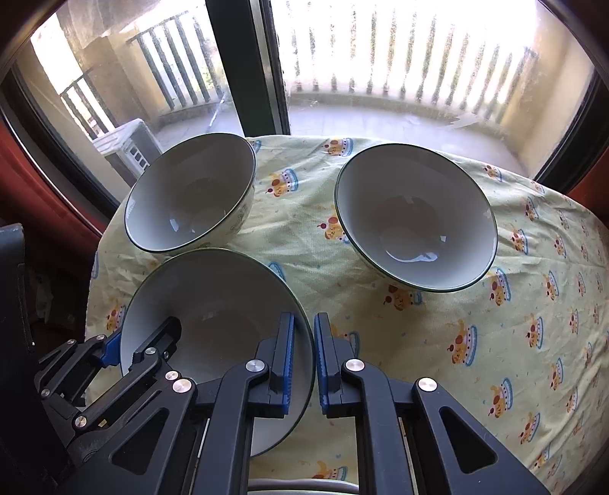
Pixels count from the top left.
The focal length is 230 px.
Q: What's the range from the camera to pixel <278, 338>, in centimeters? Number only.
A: 9.9
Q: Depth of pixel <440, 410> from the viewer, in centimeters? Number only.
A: 5.5
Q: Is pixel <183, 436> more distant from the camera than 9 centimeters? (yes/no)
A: no
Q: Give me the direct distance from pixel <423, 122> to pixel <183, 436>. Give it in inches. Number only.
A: 78.5
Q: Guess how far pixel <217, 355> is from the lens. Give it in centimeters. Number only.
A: 14.6
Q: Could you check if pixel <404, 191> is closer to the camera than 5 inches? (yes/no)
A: no
